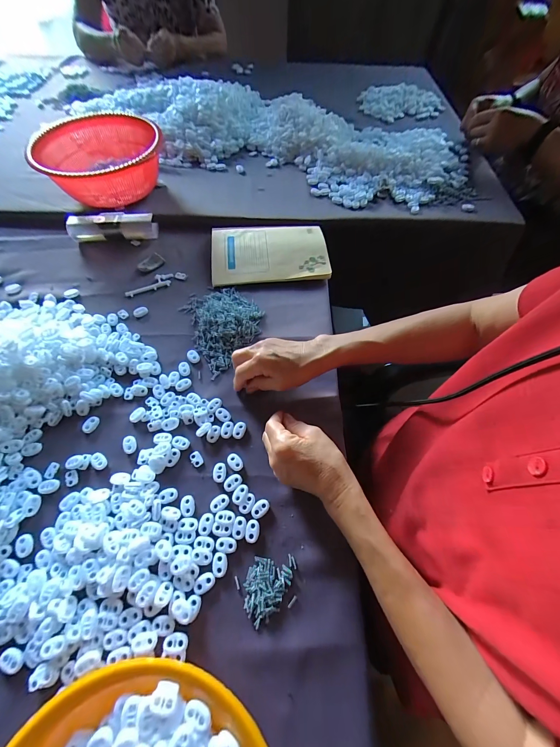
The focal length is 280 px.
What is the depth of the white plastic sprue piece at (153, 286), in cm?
48.7
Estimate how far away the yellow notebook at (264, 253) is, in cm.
51.7
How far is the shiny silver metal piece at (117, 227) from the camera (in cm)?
53.1
